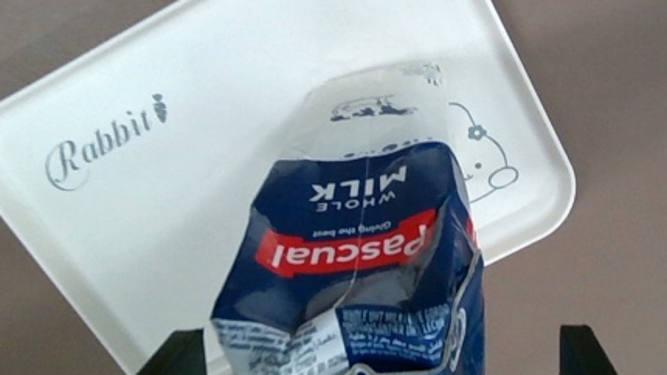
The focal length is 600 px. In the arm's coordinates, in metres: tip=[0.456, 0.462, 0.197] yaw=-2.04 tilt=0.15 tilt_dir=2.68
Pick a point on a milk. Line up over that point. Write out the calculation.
Milk: at (363, 285)
Where the gripper would land: (383, 336)
Error right in the image ≈ -0.005 m
Error up in the image ≈ 0.015 m
Image right, in the arm's axes = (cos(yaw), sin(yaw)) = (cos(-2.04), sin(-2.04)) = (-0.452, -0.892)
Image up, in the arm's axes = (-sin(yaw), cos(yaw)) = (0.892, -0.452)
Move = error right × image right + error up × image up = -0.005 × (-0.452, -0.892) + 0.015 × (0.892, -0.452) = (0.016, -0.002) m
Goal = tip + move = (0.456, 0.462) + (0.016, -0.002) = (0.472, 0.460) m
Distance to move = √(0.016² + (-0.002)²) = 0.016 m
Lined up before the move (within 0.02 m)? 0.016 < 0.02, so yes
